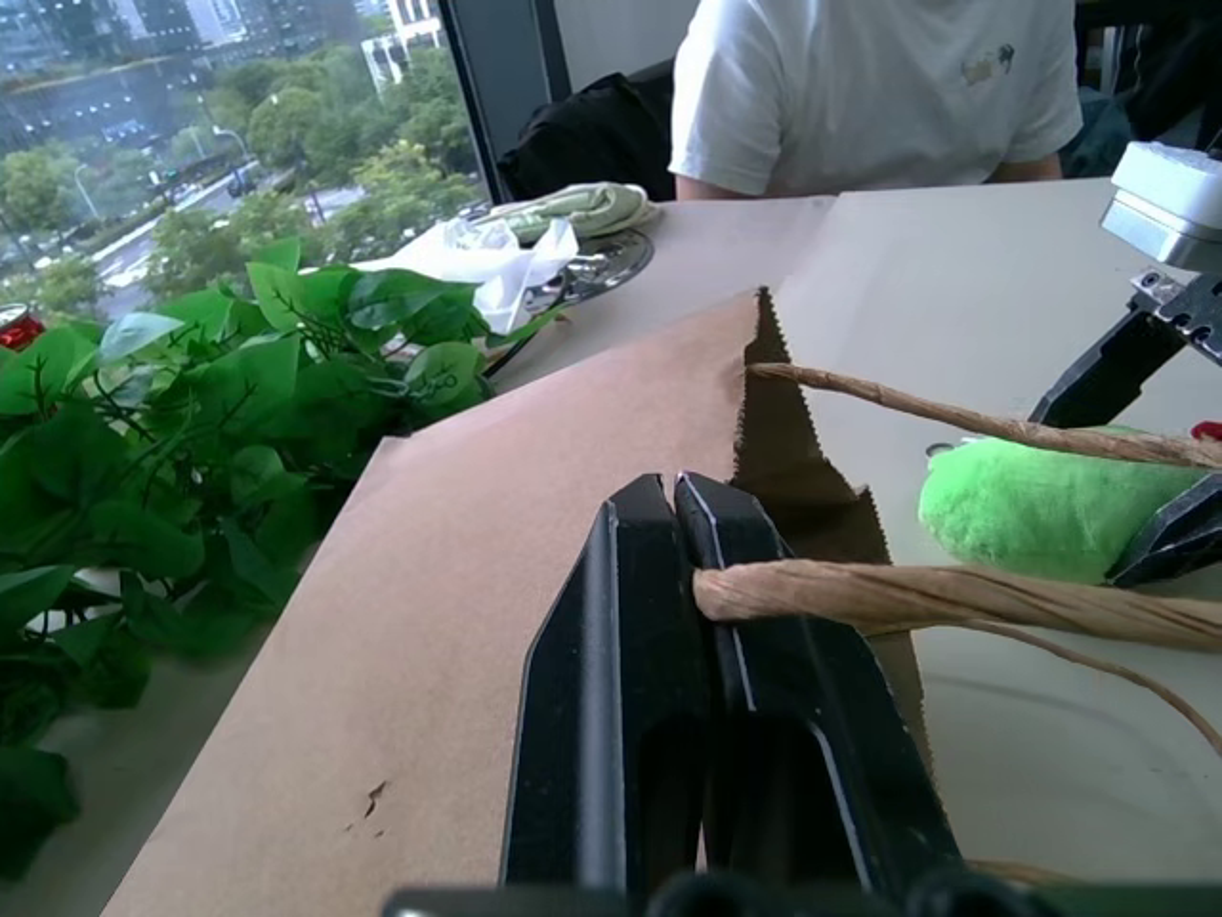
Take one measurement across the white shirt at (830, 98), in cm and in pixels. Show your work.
True span ≈ 47.1 cm
Endpoints: (674, 98), (1075, 98)
Apparent span = 1075 - 674 = 401 px
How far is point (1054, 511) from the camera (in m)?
0.240
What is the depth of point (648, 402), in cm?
16.8
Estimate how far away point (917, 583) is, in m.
0.064
